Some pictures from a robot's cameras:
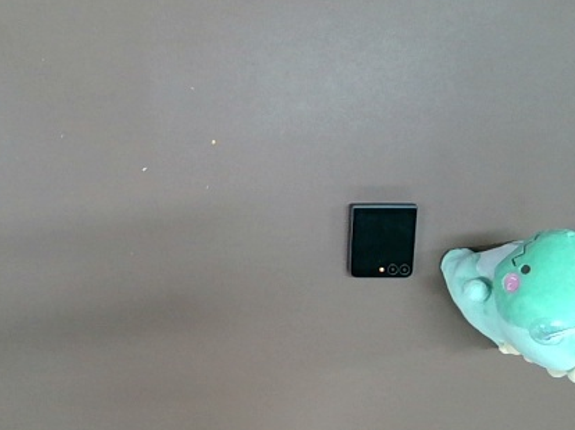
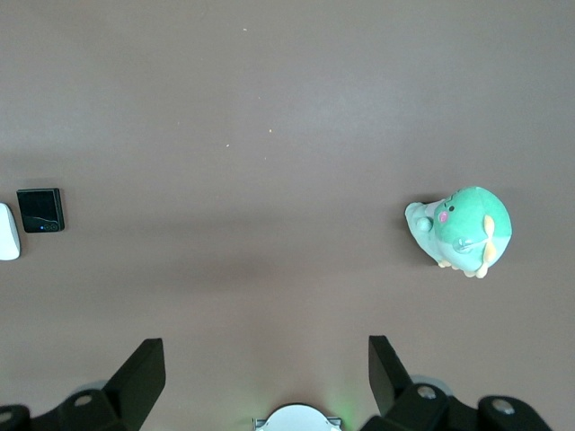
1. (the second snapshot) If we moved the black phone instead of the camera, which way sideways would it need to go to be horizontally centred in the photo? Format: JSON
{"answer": "right"}
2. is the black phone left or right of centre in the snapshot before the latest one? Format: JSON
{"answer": "right"}
